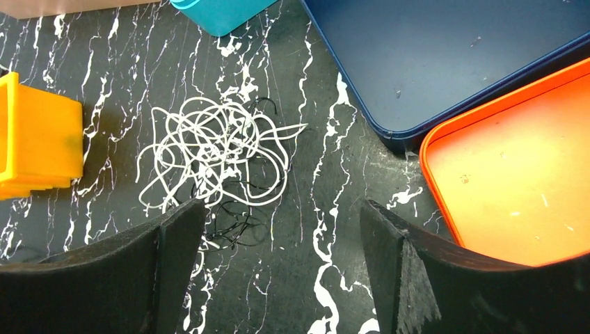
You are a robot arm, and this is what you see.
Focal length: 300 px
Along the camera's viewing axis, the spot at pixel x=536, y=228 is 195 millimetres out.
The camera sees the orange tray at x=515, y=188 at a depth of 202 millimetres.
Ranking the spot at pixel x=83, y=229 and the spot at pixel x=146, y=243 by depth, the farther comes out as the spot at pixel x=83, y=229.
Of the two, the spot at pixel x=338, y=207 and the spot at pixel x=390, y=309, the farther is the spot at pixel x=338, y=207.
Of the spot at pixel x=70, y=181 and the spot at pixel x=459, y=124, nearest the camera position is the spot at pixel x=459, y=124.
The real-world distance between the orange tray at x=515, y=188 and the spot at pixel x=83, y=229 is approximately 452 millimetres.
